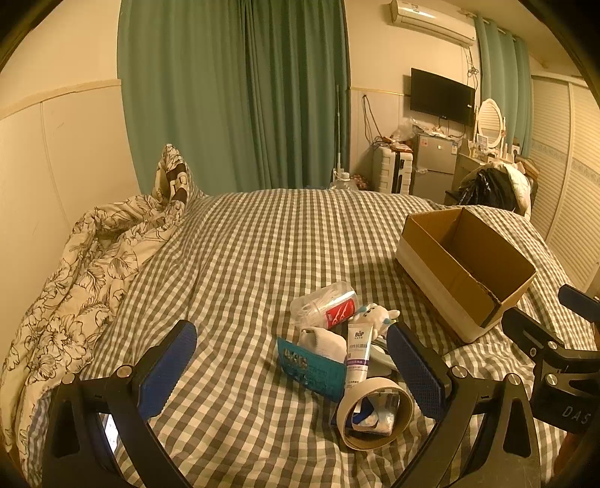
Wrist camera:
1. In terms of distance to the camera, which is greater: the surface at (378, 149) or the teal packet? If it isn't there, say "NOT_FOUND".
the surface at (378, 149)
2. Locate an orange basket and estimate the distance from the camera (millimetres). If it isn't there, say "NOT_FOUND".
NOT_FOUND
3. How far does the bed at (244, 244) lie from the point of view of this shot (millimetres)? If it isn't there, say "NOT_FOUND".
484 millimetres
